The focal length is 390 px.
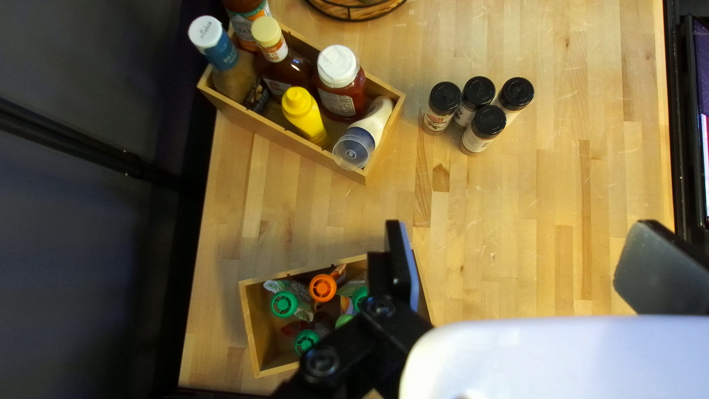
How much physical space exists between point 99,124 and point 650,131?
0.91 meters

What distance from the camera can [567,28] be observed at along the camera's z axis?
0.68 meters

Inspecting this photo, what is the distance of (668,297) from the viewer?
126 millimetres

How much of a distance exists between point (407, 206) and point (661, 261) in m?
0.51

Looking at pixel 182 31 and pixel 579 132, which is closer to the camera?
pixel 579 132

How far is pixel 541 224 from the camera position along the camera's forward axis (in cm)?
62.3

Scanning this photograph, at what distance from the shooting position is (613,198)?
624mm

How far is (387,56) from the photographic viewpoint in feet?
2.25

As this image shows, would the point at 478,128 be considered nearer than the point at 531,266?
Yes

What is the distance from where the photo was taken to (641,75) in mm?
655

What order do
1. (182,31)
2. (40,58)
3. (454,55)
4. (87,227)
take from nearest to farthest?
(40,58) → (87,227) → (454,55) → (182,31)

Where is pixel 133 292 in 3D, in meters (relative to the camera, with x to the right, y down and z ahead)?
(-0.409, 0.158, 0.726)

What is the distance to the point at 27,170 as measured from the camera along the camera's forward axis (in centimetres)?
51.4

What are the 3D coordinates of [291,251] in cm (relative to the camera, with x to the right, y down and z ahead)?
(-10.1, 7.2, 63.8)

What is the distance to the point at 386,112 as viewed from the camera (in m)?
0.59

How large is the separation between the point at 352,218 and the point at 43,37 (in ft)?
1.65

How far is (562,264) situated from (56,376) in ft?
2.56
